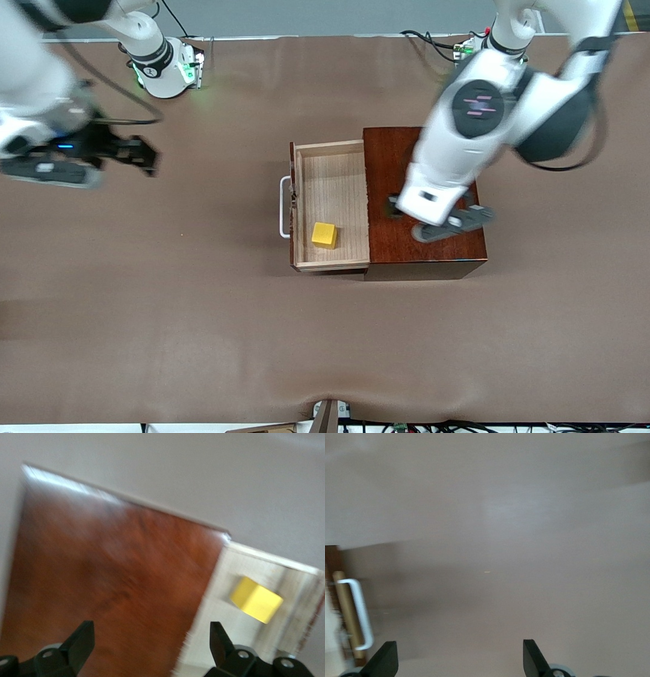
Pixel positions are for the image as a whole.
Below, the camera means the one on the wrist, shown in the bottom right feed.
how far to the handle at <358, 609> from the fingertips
roughly 41.5 cm
